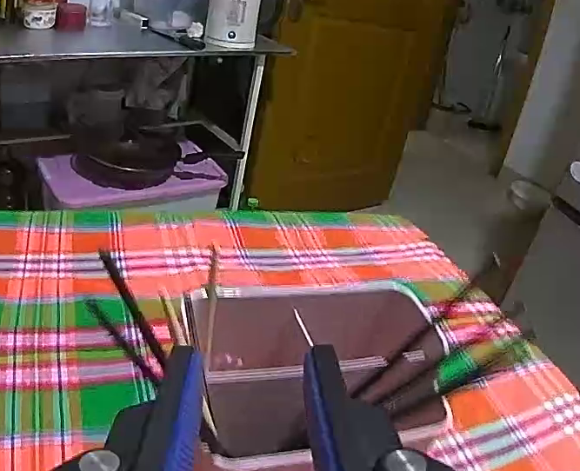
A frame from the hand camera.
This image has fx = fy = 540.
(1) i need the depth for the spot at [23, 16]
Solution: 132 cm
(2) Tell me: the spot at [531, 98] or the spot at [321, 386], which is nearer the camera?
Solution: The spot at [321, 386]
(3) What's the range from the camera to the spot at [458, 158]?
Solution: 328 cm
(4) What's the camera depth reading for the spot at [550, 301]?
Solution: 128 cm
